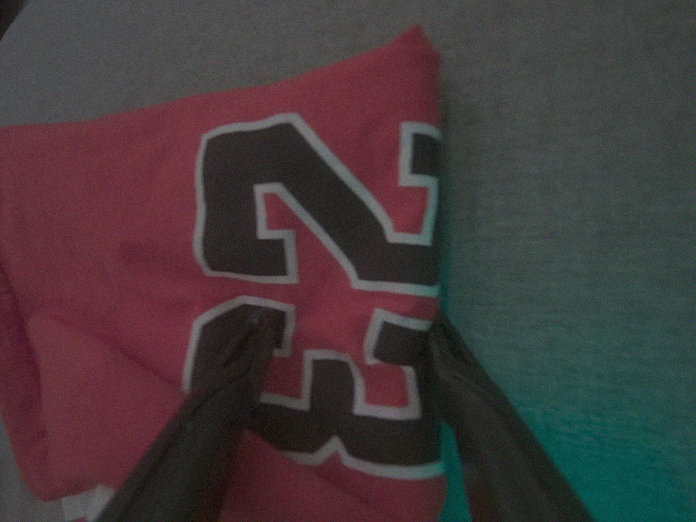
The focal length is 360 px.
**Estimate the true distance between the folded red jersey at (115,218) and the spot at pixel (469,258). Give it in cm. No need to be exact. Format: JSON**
{"value_cm": 13}

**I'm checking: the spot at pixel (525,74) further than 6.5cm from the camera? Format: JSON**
{"value": true}

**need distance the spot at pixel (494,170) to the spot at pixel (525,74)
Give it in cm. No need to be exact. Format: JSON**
{"value_cm": 2}

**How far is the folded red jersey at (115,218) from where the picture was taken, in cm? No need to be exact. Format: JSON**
{"value_cm": 14}

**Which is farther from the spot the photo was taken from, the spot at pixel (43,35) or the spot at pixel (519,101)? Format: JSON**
{"value": "spot at pixel (43,35)"}

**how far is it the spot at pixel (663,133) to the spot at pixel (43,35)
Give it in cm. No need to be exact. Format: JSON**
{"value_cm": 38}

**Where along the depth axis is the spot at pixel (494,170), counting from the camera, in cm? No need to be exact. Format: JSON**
{"value_cm": 9}

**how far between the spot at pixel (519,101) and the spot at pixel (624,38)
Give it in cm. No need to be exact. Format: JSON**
{"value_cm": 2}

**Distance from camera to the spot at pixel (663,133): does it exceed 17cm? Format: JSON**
{"value": false}

